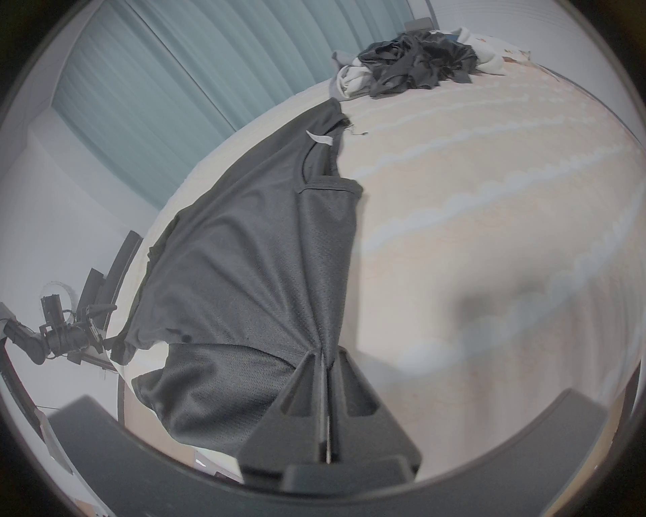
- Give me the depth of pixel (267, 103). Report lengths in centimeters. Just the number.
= 108.7
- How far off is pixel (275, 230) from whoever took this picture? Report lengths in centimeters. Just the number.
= 15.4
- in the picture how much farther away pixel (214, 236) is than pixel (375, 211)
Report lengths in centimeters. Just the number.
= 8.6
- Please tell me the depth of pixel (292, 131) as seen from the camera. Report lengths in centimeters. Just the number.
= 24.8
